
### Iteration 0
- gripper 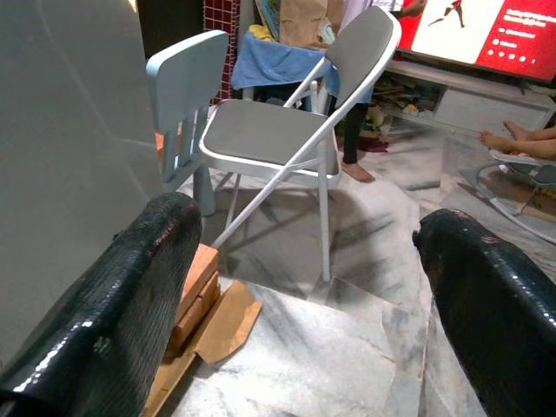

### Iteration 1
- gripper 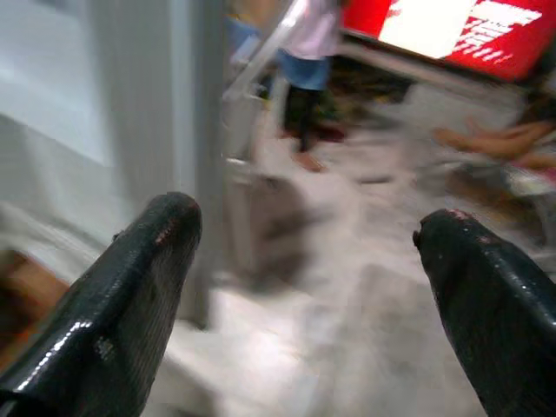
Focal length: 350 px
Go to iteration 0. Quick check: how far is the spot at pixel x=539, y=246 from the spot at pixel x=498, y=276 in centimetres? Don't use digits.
one hundred sixty-four centimetres

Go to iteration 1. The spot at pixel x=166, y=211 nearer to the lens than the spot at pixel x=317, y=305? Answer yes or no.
yes

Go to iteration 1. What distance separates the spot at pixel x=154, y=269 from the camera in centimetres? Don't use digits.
seven centimetres

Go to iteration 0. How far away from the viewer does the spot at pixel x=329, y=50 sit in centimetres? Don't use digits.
one hundred seven centimetres

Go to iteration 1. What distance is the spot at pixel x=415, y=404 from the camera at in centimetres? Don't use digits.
eighty-six centimetres

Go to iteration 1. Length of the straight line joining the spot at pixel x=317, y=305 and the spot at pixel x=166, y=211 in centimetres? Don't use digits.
ninety-nine centimetres

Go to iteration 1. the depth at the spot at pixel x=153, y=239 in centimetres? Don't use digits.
eight centimetres

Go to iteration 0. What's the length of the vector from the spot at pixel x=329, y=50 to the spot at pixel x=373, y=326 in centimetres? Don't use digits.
eighty-three centimetres

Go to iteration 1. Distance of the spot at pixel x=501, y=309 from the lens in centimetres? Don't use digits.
seven centimetres

